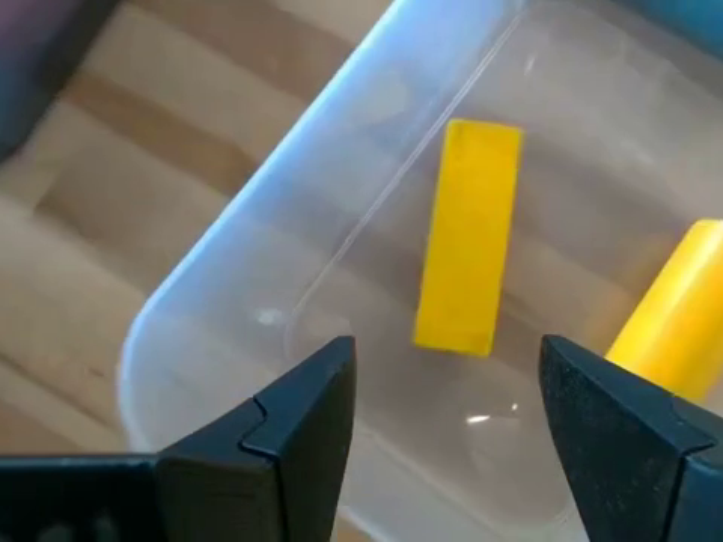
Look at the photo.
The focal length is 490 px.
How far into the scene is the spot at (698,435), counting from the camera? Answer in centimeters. 5.9
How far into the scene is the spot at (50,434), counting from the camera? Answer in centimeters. 18.1
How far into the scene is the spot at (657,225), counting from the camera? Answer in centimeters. 16.8
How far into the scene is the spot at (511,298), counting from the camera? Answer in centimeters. 17.1
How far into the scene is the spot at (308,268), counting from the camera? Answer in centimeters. 17.9
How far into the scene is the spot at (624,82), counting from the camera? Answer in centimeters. 17.3
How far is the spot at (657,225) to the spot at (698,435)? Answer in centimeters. 13.3
